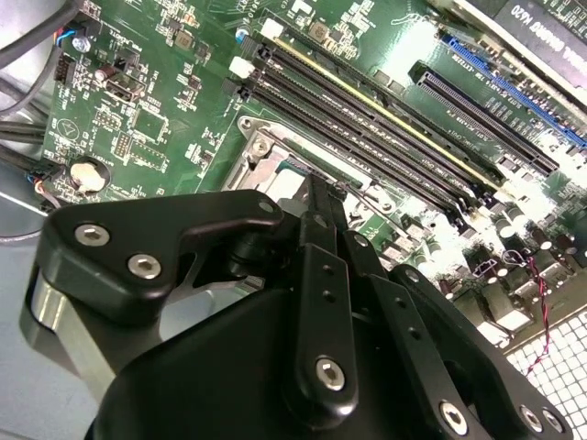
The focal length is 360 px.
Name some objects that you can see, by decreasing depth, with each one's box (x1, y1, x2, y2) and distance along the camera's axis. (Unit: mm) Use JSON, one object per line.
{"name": "black cable", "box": [0, 131, 43, 145], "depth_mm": 217}
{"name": "black cable", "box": [0, 121, 46, 135], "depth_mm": 214}
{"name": "black expansion slot", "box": [223, 80, 460, 218], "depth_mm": 198}
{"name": "green computer motherboard", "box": [43, 0, 587, 278], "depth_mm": 190}
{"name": "black expansion slot", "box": [265, 68, 482, 192], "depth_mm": 185}
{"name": "black expansion slot", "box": [260, 69, 471, 207], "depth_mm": 182}
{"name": "black expansion slot", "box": [410, 63, 559, 177], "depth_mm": 163}
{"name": "black expansion slot", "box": [271, 15, 506, 185], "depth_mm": 159}
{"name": "black cable", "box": [0, 46, 62, 117], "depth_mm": 154}
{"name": "black cable", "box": [0, 0, 83, 69], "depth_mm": 150}

